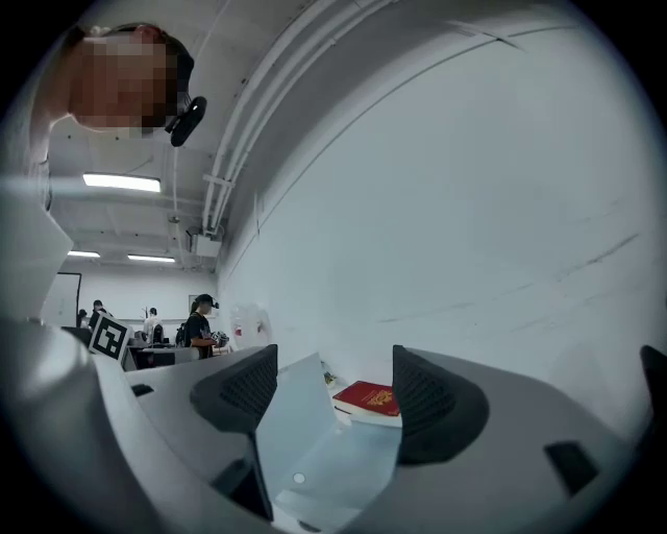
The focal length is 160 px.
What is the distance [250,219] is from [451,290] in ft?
7.327

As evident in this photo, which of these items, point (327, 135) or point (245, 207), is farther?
point (245, 207)

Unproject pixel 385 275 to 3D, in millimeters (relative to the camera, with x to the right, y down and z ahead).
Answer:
(207, 30, 593)

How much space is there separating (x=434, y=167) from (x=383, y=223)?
0.967 ft

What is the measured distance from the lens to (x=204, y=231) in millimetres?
2327

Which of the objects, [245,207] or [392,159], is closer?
[392,159]

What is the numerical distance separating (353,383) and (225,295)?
11.539ft

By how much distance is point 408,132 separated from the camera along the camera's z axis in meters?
0.523

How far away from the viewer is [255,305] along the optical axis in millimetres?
1388

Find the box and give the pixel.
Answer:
[335, 459]

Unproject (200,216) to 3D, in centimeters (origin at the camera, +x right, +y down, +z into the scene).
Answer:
(-261.3, -103.1, 251.2)

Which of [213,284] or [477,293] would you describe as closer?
[477,293]

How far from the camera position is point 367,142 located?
0.678 m

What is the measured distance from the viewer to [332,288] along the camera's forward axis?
78.8cm

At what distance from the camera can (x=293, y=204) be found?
114.0 cm

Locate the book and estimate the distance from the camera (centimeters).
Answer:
[368,396], 47.0 centimeters

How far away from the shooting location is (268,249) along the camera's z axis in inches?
55.87

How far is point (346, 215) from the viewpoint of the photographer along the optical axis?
756mm

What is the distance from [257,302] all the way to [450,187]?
1.763 metres
